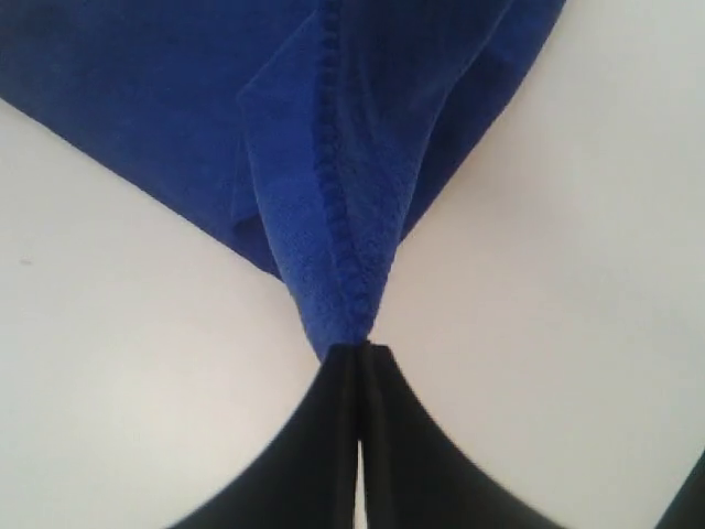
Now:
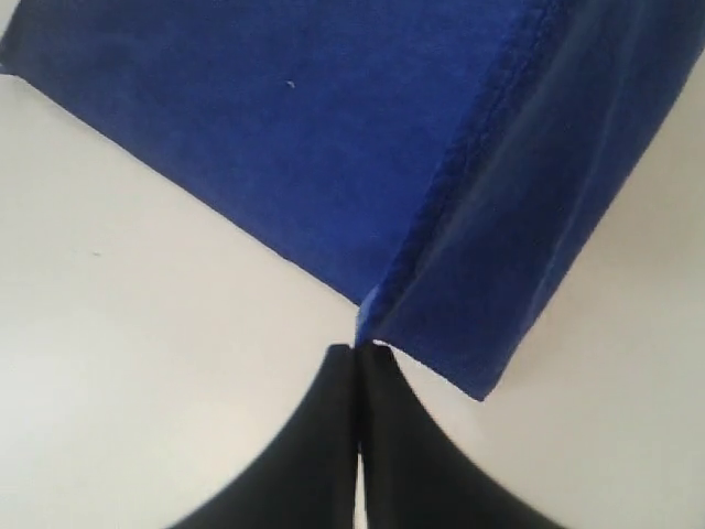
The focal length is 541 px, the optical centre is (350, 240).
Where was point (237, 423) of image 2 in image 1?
[208, 459]
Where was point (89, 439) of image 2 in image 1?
[27, 484]
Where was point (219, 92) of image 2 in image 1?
[178, 75]
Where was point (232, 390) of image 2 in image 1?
[201, 423]
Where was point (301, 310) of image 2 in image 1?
[279, 332]
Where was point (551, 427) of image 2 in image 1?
[536, 445]
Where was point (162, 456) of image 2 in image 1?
[119, 499]
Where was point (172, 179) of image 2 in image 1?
[118, 178]
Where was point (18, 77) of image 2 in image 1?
out of view
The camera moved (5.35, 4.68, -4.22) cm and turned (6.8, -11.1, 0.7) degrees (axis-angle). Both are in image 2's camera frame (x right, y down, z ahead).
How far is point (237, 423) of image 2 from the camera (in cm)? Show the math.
Same point in image 1: (208, 459)
Lens distortion: small
Corrected for the turn = (208, 459) rotated by (-6.8, 11.1, -0.7) degrees = (314, 531)
Parallax in y = 531 - 423 = 108 px
Pixels from centre = 531 - 240 = 291 px
Depth = (focal length · move down - pixels from centre · move ahead) / parallax = (541 · 4.68 - 291 · (-4.22)) / 108 = (2531.88 - (-1228.02)) / 108 = 3759.9 / 108 = 34.8 cm
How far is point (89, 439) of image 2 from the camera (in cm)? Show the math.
Same point in image 1: (27, 484)
Lens distortion: small
Corrected for the turn = (27, 484) rotated by (-6.8, 11.1, -0.7) degrees = (145, 542)
Parallax in y = 542 - 439 = 103 px
Pixels from centre = 542 - 240 = 302 px
Depth = (focal length · move down - pixels from centre · move ahead) / parallax = (541 · 4.68 - 302 · (-4.22)) / 103 = (2531.88 - (-1274.44)) / 103 = 3806.32 / 103 = 37.0 cm
